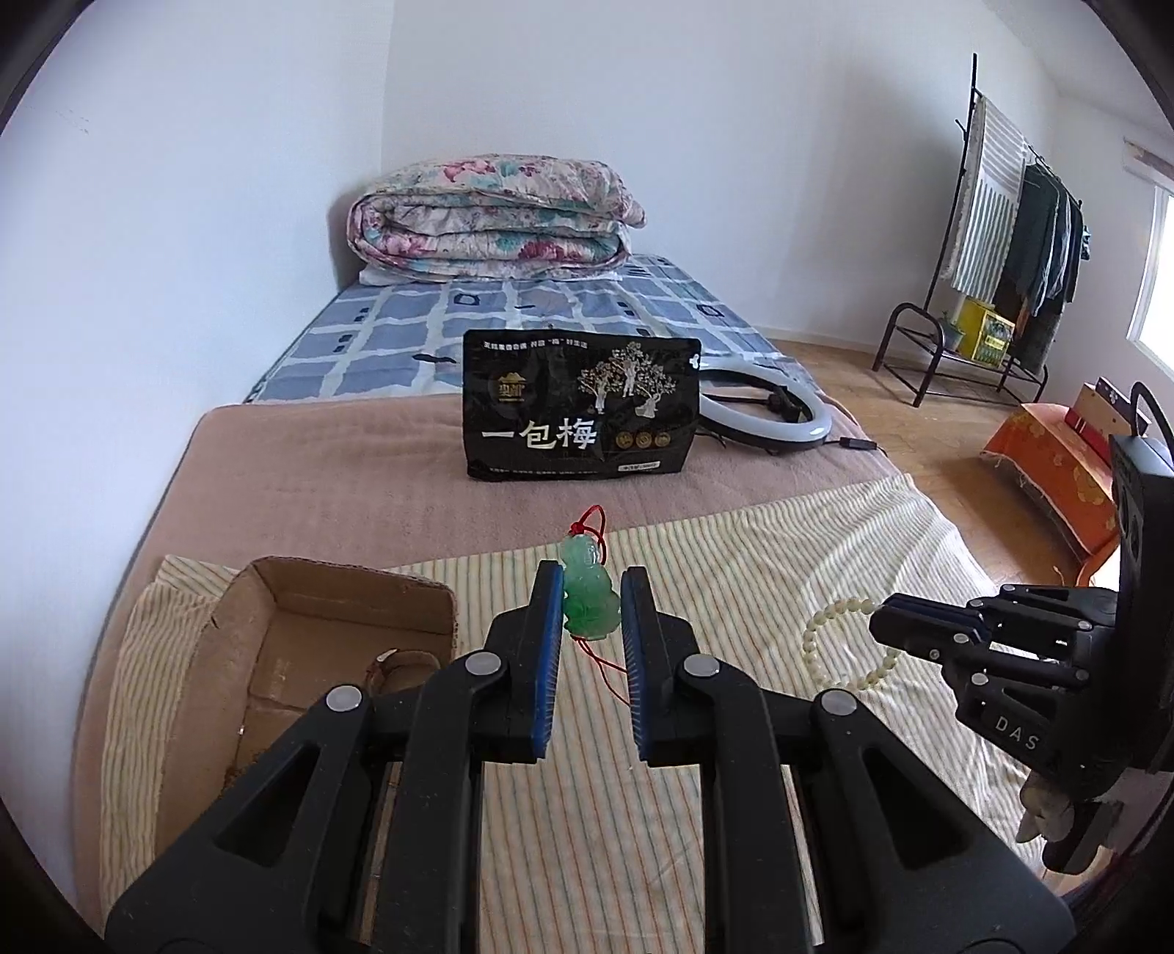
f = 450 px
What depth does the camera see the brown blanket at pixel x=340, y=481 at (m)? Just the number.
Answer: 0.421
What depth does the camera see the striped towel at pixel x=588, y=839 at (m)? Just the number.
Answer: 0.201
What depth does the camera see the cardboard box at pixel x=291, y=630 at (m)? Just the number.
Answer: 0.271
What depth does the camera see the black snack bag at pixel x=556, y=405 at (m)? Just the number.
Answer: 0.430
